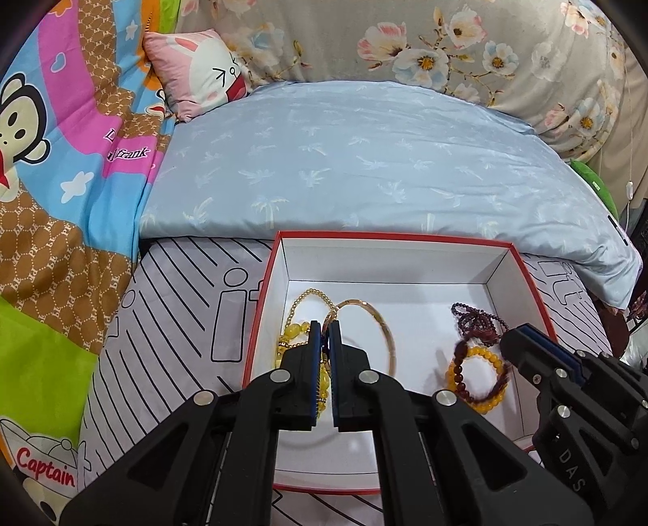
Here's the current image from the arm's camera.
Which has more distance from the camera: the light blue quilt at 365,162 or the red-rimmed white box at 397,237? light blue quilt
Of the point at 355,187 and the pink rabbit pillow at 199,69, which has the smaller depth? point at 355,187
Looking at this photo, what's the depth of the point at 162,445? Answer in cm. Leave out the unit. 4.3
how far between the point at 355,187 and the pink rabbit pillow at 199,69
Answer in cm. Leave out the unit. 64.6
What is the distance between the light blue quilt at 365,162 and the red-rimmed white box at 397,237, measured point to point? Answer in cm. Leave out the unit. 19.1
Let me know the depth of the point at 186,199. Answer in cm. Leave out the unit. 28.2
How far does the camera sit from the point at 304,175? Answer in cm. Leave out the unit. 31.3
